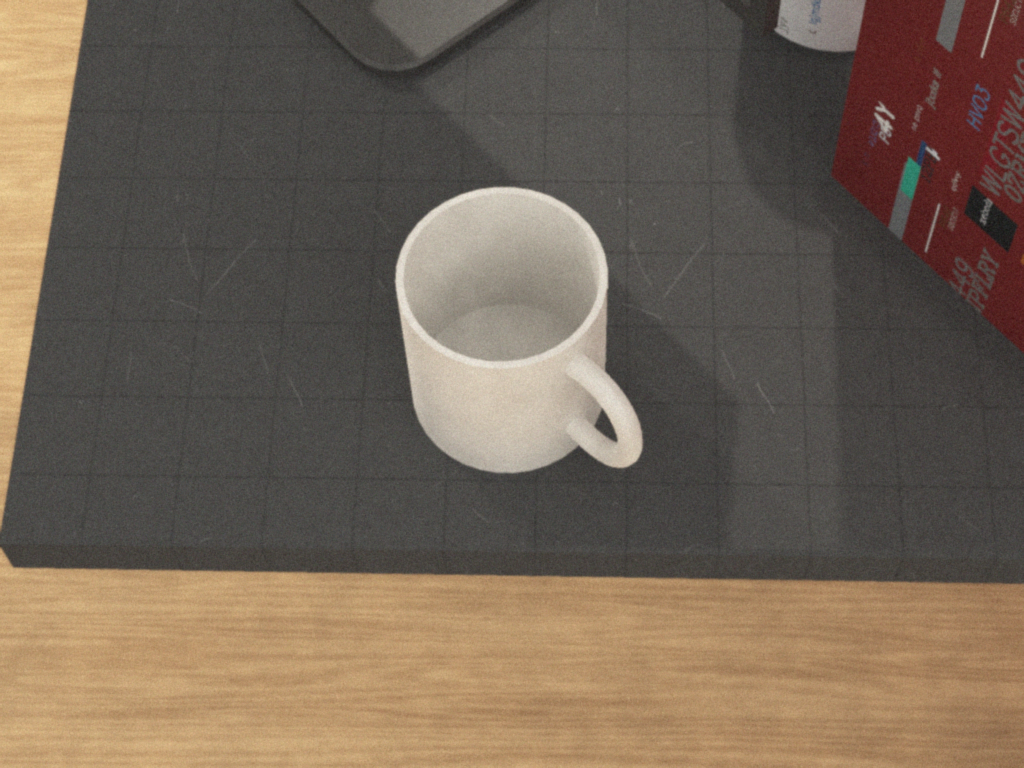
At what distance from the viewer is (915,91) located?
81.9 centimetres

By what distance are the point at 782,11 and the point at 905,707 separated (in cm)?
67.3

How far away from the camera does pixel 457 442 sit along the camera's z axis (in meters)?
0.840

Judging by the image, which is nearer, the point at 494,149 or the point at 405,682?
the point at 494,149

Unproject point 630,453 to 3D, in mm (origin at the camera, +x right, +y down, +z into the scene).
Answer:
(47, 28, 798)

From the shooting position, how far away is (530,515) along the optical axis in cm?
84.3

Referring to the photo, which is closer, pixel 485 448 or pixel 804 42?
pixel 485 448

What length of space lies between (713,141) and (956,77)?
0.164 metres

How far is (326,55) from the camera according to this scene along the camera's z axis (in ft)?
3.151

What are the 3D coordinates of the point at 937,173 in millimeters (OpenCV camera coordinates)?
(179, -88, 842)

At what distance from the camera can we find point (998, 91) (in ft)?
2.530

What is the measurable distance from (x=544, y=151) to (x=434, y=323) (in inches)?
4.45

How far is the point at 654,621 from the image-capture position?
148.6 centimetres

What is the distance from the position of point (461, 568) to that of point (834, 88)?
0.957ft

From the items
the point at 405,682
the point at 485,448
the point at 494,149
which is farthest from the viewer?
the point at 405,682

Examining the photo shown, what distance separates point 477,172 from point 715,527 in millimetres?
207

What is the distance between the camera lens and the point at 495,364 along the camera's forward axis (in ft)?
2.534

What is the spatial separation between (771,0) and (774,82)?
16.8cm

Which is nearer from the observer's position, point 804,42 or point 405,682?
point 804,42

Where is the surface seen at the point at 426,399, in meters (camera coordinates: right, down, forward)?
(-0.035, 0.006, 0.828)

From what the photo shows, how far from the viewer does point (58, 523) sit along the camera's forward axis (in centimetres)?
84.7

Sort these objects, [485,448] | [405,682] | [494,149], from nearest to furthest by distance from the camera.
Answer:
[485,448]
[494,149]
[405,682]

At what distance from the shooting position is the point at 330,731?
4.765 ft
